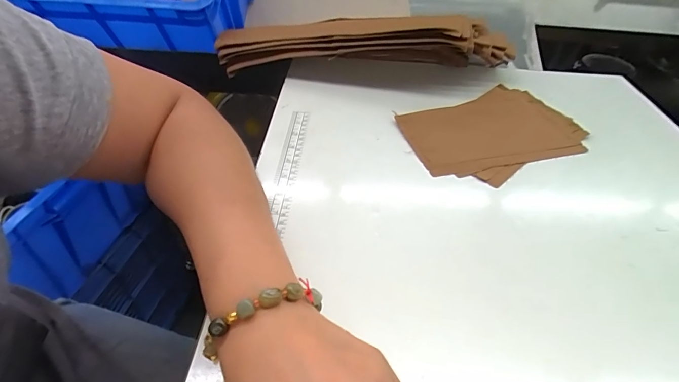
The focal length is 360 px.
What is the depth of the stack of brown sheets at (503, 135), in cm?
44.2
